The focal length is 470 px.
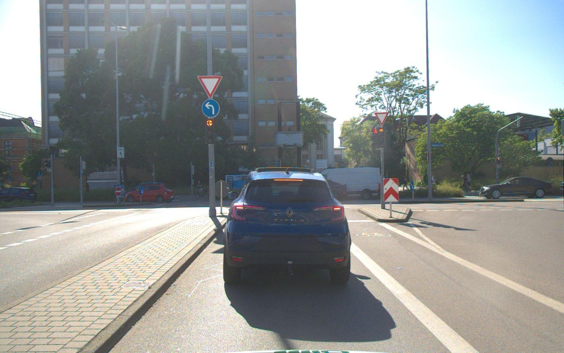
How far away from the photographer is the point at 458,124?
1789 inches

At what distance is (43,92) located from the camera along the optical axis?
79811 mm

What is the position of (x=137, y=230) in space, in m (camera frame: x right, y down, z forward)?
(-4.25, 1.53, 13.47)

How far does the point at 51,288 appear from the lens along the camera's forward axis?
5.94m

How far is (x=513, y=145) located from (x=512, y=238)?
42.9m

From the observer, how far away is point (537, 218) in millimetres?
15864

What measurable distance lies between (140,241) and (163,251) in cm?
142

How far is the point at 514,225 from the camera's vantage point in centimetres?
1416

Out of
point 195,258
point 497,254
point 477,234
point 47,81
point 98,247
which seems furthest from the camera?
point 47,81

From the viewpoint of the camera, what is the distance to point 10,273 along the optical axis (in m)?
7.68

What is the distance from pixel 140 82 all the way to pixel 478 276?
49.0 m

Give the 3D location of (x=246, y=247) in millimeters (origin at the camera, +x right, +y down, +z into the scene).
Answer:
(-519, 913, 6154)

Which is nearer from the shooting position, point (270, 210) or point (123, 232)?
point (270, 210)

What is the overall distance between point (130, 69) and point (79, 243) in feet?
153

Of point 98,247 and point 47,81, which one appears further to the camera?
point 47,81

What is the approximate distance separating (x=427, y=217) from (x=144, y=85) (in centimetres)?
4142

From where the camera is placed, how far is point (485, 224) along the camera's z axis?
47.6ft

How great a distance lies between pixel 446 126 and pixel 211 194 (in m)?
23.5

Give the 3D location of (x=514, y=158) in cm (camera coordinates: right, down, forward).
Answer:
(2270, -138, 4730)

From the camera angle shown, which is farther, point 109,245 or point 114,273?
point 109,245

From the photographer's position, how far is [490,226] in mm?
14041

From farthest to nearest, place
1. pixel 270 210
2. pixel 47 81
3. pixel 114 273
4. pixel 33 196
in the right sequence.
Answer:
pixel 47 81 > pixel 33 196 > pixel 114 273 > pixel 270 210

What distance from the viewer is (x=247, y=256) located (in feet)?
20.2
